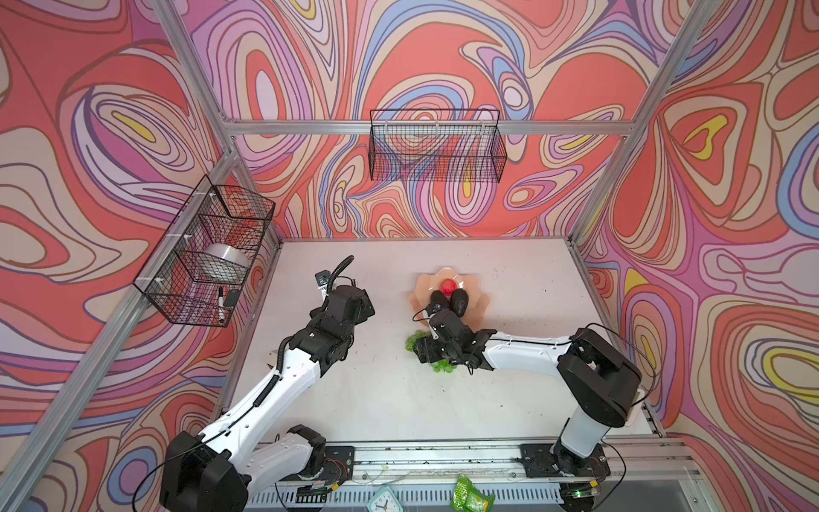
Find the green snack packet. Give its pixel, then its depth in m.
(466, 497), 0.701 m
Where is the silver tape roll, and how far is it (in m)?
(225, 261), 0.711 m
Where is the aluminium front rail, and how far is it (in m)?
(672, 461), 0.770 m
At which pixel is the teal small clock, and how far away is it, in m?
(385, 500), 0.684 m
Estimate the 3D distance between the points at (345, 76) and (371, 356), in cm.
78.6
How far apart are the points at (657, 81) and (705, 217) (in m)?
0.398
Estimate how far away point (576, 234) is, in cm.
124.6
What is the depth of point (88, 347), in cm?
53.5
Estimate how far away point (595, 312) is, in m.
1.038
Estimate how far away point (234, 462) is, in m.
0.404
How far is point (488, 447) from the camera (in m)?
0.787
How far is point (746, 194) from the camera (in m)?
0.629
